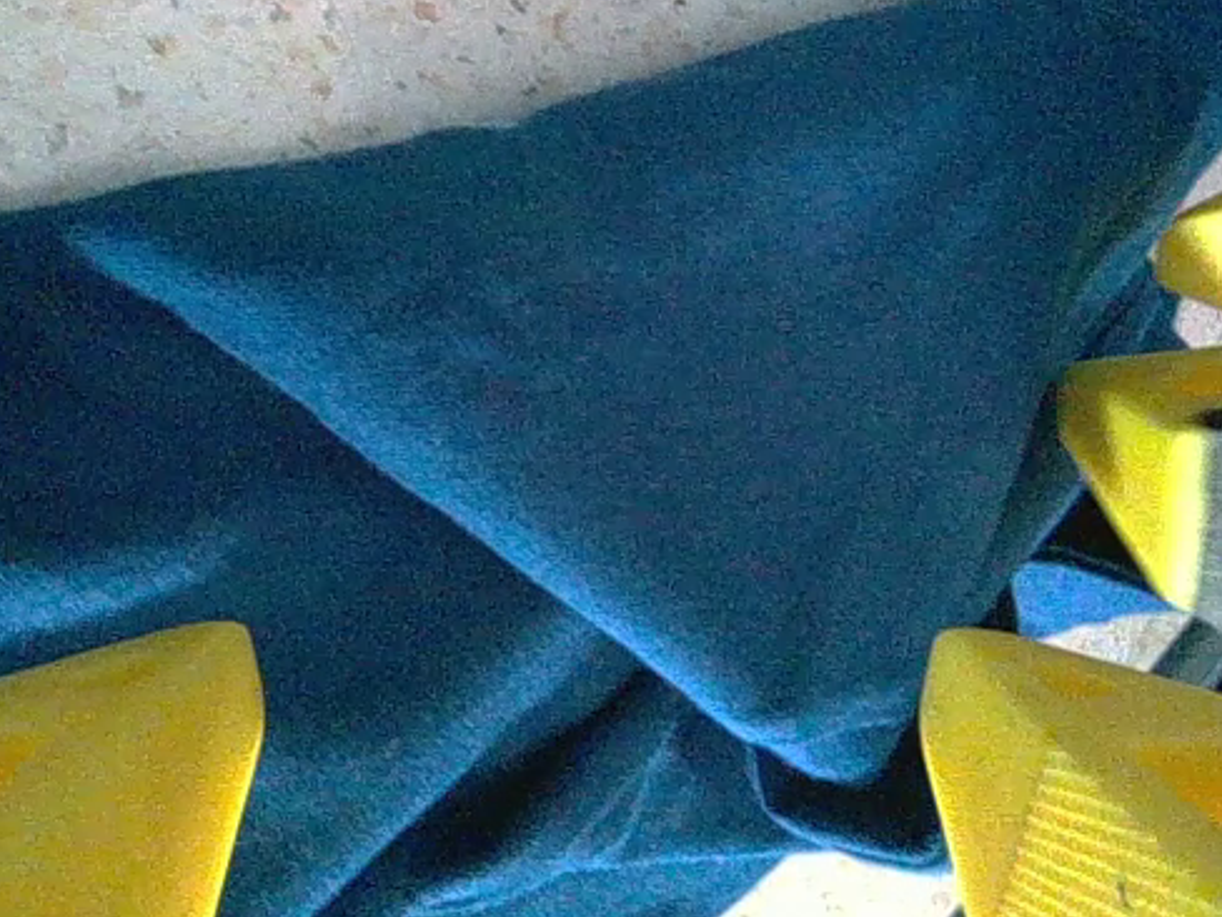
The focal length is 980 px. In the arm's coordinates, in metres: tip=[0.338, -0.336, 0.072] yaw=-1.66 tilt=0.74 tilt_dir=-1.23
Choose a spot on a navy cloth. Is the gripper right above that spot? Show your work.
Navy cloth: pixel (594, 444)
Spot straight below the gripper: (389, 543)
Error right in the picture: about 0.021 m
Error up in the picture: about 0.013 m
Picture right, in the arm's axes = (cos(yaw), sin(yaw)) = (cos(-1.66), sin(-1.66)) = (-0.089, -0.996)
Picture up, in the arm's axes = (-sin(yaw), cos(yaw)) = (0.996, -0.089)
Move = error right * picture right + error up * picture up = 0.021 * (-0.089, -0.996) + 0.013 * (0.996, -0.089) = (0.011, -0.022) m
Goal = tip + move = (0.338, -0.336) + (0.011, -0.022) = (0.349, -0.358) m
Length of the move = sqrt(0.011^2 + (-0.022)^2) = 0.025 m
Lined up (within 0.02 m)? 0.025 >= 0.02, so no
